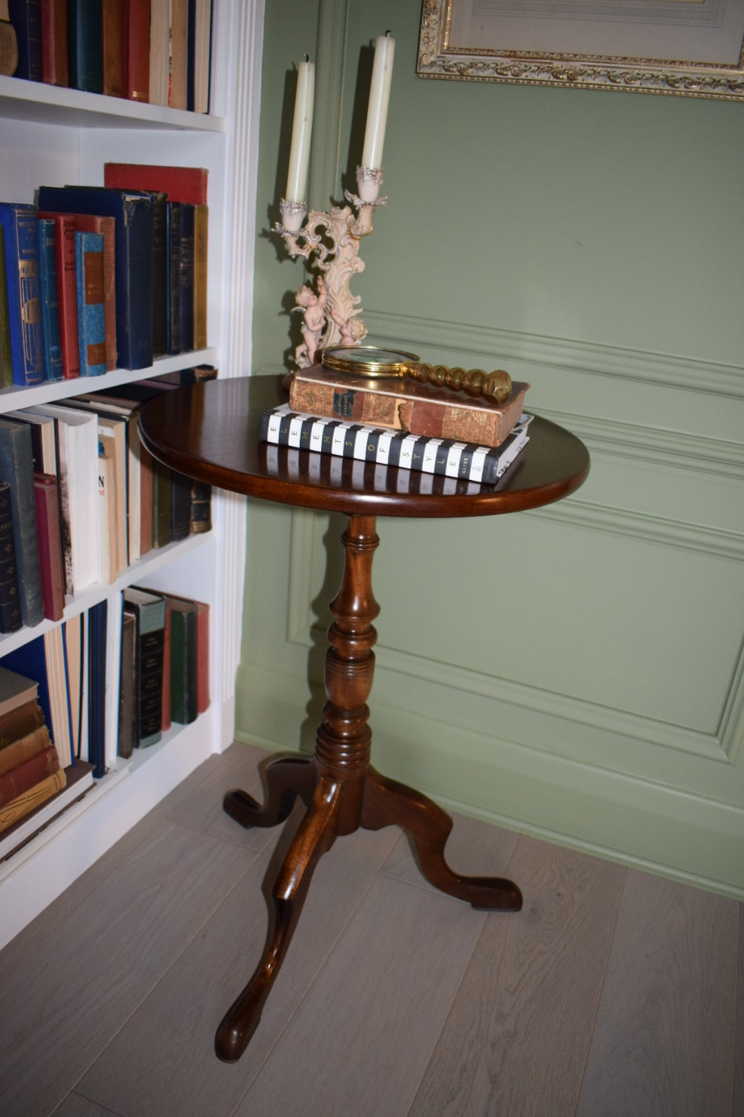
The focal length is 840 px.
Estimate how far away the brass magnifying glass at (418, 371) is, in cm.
114.6
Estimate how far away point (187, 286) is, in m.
1.461
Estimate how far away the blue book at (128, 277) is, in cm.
130.5
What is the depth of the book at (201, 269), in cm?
149.6
